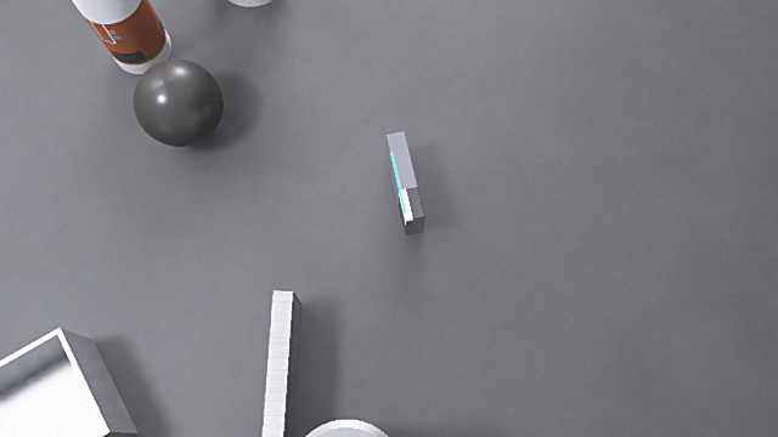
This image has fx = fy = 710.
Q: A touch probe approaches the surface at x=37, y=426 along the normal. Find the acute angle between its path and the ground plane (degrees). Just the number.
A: 90
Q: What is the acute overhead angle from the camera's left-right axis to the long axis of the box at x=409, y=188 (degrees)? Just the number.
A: 78
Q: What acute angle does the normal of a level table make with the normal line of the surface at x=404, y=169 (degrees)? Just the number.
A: 0
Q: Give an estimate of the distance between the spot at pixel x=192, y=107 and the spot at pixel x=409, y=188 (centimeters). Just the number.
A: 16.9
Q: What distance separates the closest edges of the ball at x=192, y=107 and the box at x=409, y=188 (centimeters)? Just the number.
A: 12.9
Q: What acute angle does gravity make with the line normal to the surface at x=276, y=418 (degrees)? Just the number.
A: 0
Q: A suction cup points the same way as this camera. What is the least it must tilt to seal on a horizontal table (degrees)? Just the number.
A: 18
